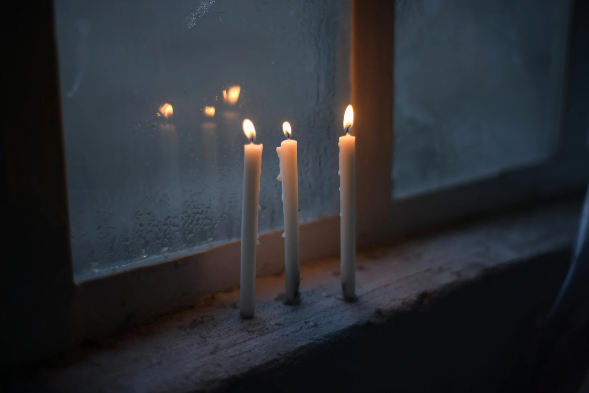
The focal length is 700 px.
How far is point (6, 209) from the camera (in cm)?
56.3
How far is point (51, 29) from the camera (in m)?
0.565
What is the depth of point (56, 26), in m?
0.576
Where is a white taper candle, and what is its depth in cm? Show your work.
Position in the image: (250, 219)
Edge pixels: (247, 316), (252, 124)
Span in the image = √((252 - 247)² + (316 - 124)²) = 192 px
True span ≈ 17.5 cm
Distance = focal length × true span / span in the image = 700 × 17.5 / 192 = 63.8 cm
